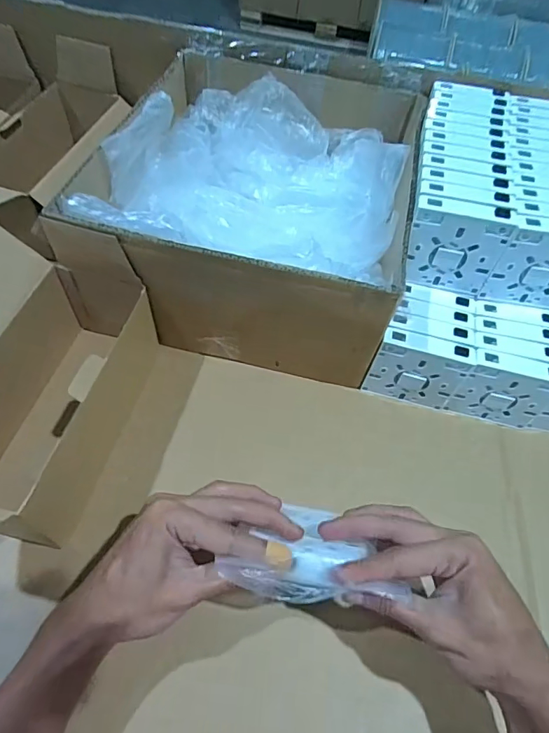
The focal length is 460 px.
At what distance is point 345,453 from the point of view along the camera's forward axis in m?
0.47

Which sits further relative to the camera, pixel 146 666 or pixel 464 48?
pixel 464 48

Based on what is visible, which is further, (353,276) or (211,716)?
(353,276)

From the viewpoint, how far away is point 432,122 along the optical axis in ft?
1.56

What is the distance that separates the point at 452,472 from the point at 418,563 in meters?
0.18

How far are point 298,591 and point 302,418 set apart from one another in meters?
0.21

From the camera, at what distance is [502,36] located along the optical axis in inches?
85.88

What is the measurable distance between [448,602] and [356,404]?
0.23 meters

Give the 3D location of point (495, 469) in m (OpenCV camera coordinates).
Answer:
(0.219, 0.102, 0.454)

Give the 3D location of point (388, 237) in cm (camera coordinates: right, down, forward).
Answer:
(11.6, -13.1, 46.5)

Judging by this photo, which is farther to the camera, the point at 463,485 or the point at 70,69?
the point at 70,69

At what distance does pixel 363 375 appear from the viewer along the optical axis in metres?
0.47

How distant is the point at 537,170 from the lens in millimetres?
439

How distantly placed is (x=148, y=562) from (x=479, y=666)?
20.5 cm

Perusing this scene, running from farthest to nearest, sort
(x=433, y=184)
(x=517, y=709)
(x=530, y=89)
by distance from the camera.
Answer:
(x=530, y=89), (x=433, y=184), (x=517, y=709)

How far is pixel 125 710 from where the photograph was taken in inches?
12.41

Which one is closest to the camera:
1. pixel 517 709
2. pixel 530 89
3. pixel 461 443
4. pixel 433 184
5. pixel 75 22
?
pixel 517 709

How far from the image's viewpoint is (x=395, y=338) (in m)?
0.42

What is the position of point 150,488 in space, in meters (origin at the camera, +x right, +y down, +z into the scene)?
(-0.112, 0.110, 0.414)

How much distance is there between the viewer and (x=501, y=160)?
442 mm

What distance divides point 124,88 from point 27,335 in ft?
1.24

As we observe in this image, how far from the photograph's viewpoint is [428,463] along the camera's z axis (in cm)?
45.5

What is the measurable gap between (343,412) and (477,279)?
18.7 centimetres
